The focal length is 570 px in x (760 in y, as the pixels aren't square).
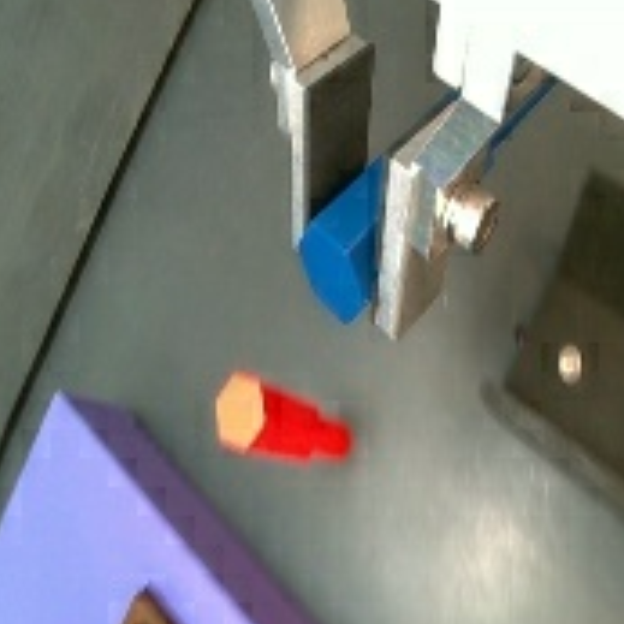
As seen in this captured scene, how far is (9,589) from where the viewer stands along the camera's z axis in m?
0.306

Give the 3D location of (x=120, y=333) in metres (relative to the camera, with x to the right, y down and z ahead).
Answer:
(-0.126, 0.011, 0.376)

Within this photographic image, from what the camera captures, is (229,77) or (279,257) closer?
(279,257)

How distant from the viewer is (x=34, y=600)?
29.7cm

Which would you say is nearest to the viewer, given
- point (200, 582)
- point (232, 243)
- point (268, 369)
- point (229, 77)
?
point (200, 582)

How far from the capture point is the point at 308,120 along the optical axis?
0.143m

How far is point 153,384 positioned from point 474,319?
0.653 feet

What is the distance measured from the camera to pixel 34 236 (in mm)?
381

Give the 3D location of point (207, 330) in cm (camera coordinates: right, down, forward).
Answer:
(-6.4, 0.9, 34.8)

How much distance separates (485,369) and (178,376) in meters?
0.184

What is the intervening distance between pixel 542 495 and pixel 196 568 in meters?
0.164

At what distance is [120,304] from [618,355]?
0.297 meters

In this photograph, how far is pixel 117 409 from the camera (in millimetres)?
347

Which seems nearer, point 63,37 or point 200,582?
point 200,582

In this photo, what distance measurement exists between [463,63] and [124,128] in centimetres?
32.6

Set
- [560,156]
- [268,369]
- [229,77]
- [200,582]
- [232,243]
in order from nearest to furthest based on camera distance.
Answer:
[200,582] < [560,156] < [268,369] < [232,243] < [229,77]

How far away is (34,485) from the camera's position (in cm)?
31.1

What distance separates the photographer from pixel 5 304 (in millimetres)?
382

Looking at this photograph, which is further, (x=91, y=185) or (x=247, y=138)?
(x=91, y=185)

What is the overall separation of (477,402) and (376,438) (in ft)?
0.176

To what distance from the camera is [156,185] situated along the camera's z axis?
15.19 inches

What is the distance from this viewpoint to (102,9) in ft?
1.229

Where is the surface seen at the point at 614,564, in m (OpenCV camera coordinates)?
(0.134, 0.084, 0.239)
